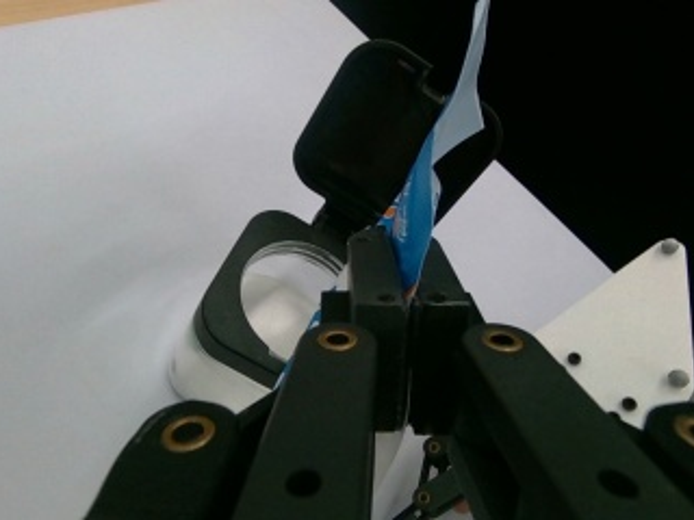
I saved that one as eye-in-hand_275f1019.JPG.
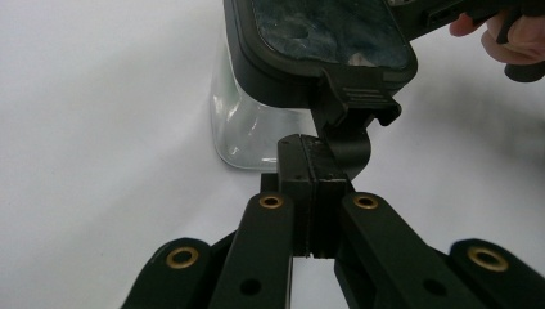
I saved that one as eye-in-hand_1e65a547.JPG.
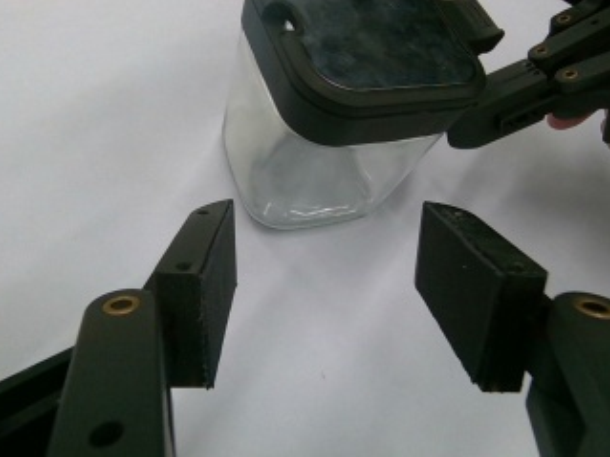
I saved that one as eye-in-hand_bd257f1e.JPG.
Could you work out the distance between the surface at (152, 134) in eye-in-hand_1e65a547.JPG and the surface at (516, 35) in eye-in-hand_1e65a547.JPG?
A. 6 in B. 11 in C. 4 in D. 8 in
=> D
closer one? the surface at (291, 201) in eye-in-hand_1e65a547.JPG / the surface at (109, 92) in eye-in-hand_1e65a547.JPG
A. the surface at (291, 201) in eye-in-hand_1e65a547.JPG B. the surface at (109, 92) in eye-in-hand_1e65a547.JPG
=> A
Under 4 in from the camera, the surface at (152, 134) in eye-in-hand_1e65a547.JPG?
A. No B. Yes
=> A
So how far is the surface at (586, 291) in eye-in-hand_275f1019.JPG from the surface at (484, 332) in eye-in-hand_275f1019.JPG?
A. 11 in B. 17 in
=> B
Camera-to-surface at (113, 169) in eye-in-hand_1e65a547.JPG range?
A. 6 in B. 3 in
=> A
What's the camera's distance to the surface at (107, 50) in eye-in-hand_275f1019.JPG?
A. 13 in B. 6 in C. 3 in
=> A
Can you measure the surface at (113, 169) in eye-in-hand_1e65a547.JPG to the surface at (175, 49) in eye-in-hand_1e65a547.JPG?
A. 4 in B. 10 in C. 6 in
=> A
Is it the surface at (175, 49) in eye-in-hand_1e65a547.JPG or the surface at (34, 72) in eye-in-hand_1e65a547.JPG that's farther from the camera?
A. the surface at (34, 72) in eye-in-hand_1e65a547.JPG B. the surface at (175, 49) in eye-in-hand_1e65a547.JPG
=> B
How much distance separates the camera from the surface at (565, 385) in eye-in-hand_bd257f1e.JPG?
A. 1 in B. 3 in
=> B
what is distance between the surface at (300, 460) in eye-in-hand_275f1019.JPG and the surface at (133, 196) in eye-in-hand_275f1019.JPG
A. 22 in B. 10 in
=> B
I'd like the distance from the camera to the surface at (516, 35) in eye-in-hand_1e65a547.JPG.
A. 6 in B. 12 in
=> A
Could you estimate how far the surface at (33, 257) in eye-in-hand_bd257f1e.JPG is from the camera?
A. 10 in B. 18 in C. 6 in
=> C
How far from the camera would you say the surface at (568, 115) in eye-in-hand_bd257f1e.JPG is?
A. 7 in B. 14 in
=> A
